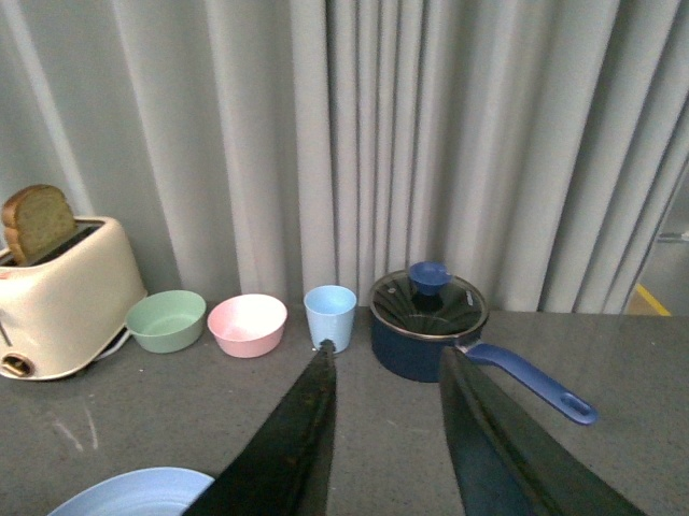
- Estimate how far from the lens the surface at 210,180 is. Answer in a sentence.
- That's 67.0 centimeters.
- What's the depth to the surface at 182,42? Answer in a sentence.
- Its depth is about 56.4 centimeters.
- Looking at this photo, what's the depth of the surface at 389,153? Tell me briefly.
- Roughly 58.1 centimeters from the viewpoint.
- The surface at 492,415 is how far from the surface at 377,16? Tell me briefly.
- Approximately 52.7 centimeters.
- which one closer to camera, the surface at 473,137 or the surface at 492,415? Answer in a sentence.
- The surface at 492,415 is the nearer one.
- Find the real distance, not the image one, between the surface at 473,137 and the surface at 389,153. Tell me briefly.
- About 11.9 centimeters.
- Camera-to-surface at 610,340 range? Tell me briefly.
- Looks like 66.1 centimeters.
